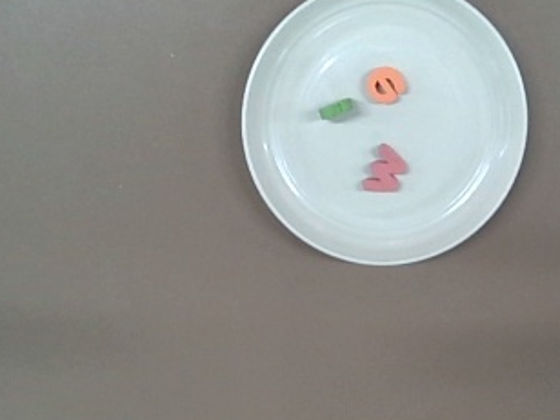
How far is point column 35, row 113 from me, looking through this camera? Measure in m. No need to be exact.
0.54 m
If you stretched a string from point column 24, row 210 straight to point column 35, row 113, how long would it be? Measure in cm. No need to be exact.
7 cm
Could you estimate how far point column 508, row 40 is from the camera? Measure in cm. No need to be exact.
49 cm
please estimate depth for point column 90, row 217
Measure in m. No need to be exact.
0.55 m
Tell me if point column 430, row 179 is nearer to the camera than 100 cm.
yes
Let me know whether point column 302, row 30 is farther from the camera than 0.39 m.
yes
